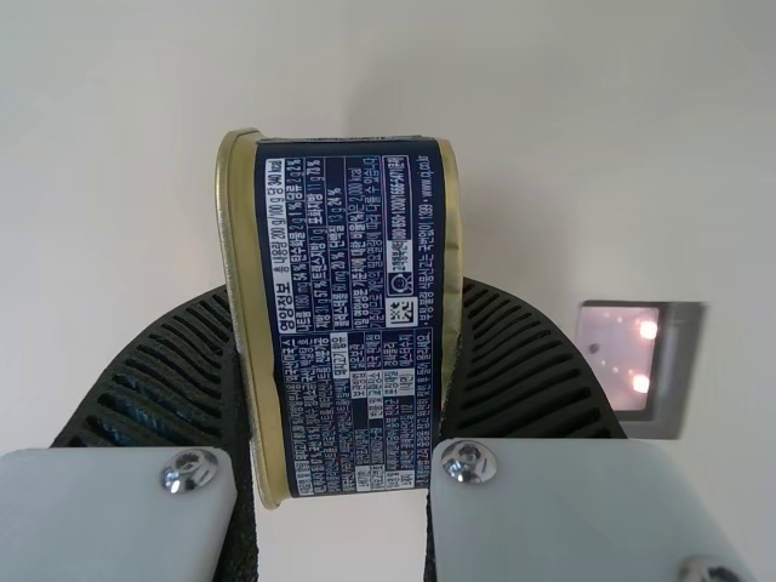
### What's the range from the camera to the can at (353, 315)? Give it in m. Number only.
0.096

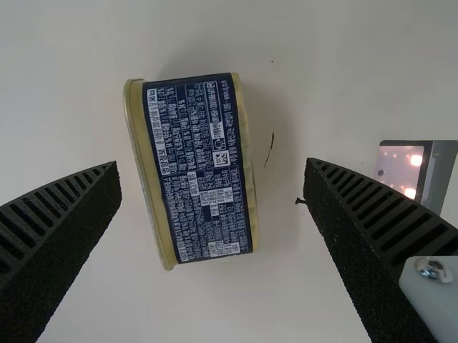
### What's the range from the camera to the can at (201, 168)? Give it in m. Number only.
0.127

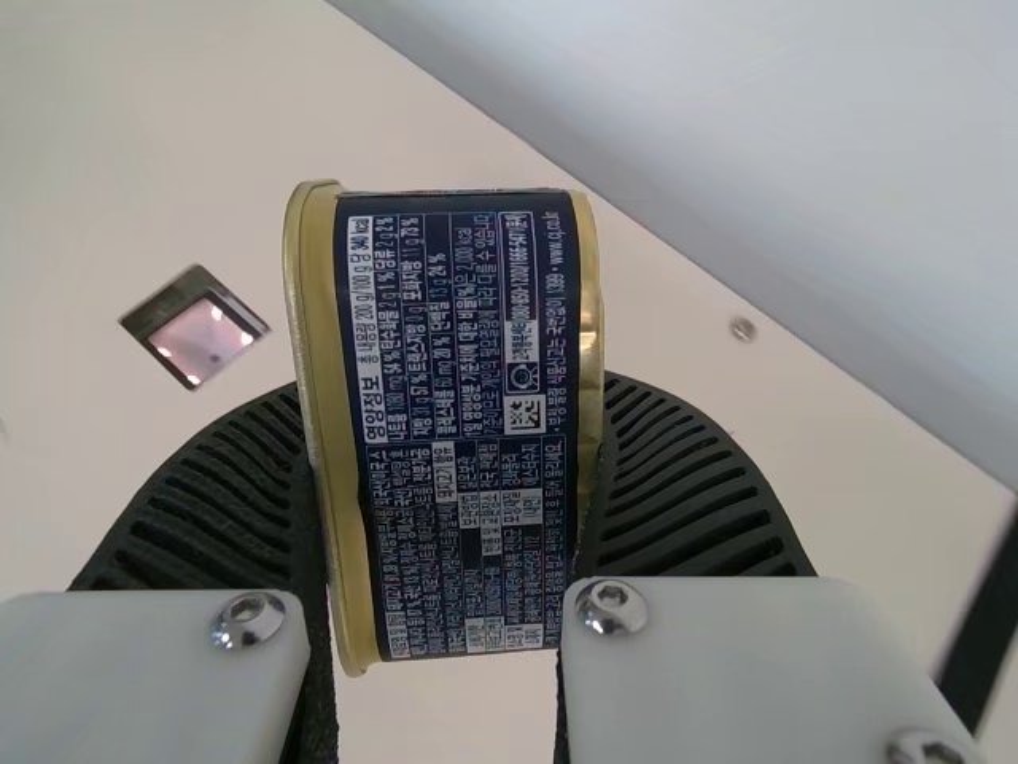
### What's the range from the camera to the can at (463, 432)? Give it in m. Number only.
0.096

